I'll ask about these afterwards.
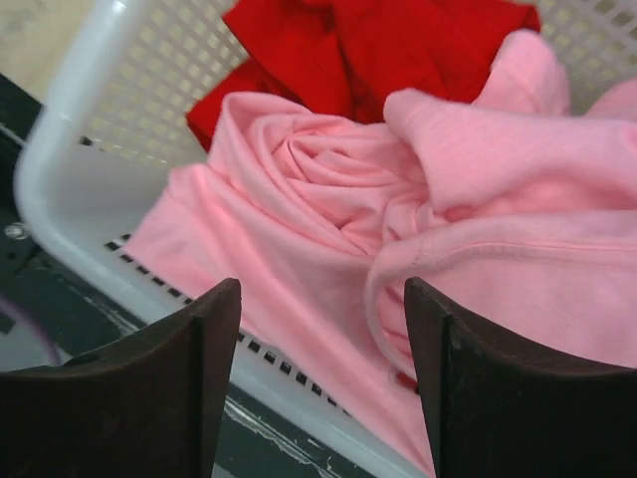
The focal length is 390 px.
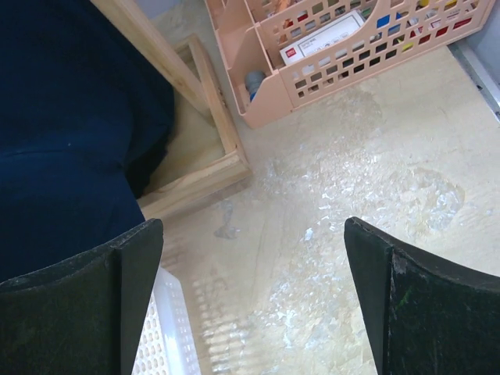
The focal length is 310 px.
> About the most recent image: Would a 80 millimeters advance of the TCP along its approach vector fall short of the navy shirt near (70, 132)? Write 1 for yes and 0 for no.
1
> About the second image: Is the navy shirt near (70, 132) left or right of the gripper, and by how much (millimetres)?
146 millimeters left
